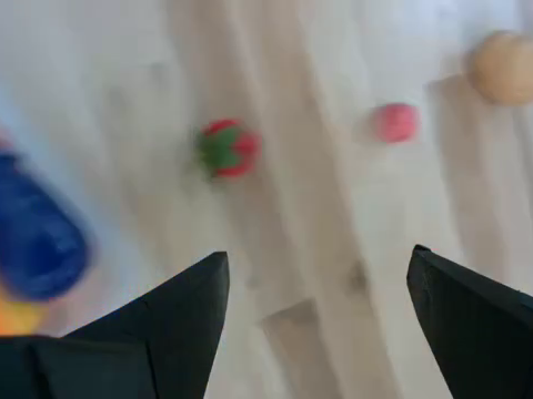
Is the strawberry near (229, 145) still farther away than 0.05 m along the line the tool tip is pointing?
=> Yes
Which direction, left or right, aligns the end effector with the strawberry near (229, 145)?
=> Left
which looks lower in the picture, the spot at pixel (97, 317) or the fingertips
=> The spot at pixel (97, 317)
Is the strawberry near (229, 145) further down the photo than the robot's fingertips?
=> No
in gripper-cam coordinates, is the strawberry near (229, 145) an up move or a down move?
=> Up
